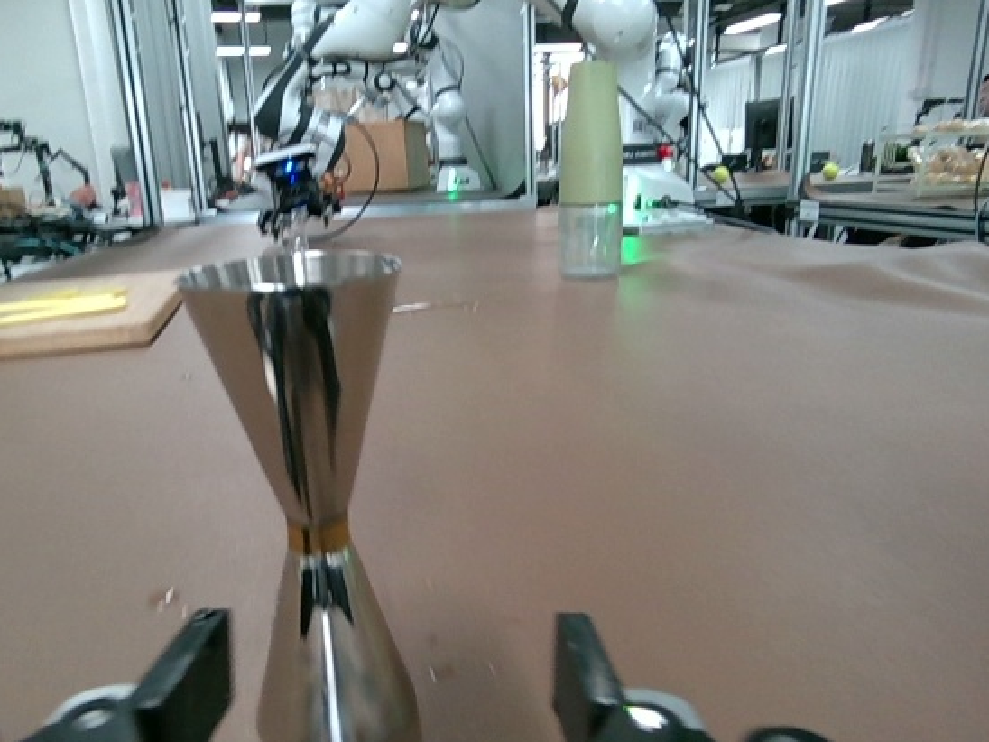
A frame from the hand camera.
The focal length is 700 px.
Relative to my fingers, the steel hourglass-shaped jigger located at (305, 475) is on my left.
